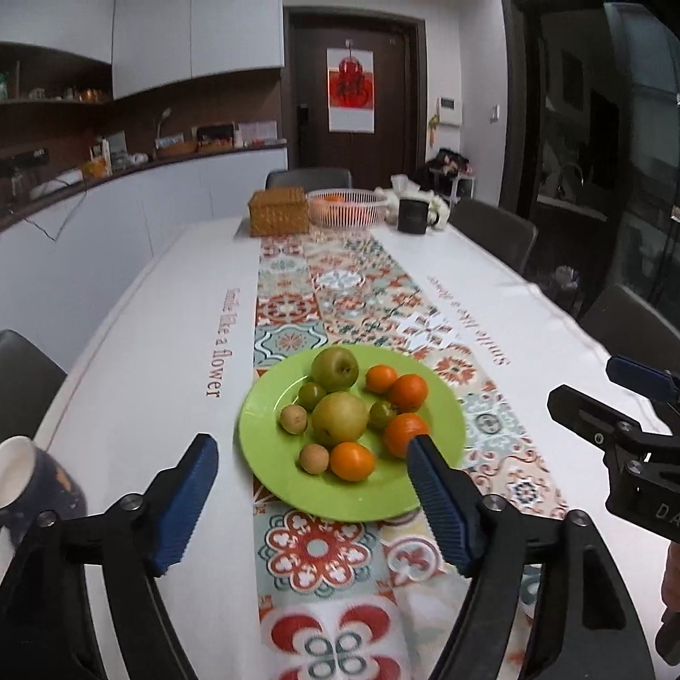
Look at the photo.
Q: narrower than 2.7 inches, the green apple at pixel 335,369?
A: Yep.
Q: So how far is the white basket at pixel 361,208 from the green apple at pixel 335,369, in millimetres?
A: About 653 millimetres.
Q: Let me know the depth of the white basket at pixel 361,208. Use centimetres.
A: About 81.1 centimetres.
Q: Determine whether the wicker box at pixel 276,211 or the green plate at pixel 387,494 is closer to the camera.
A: The green plate.
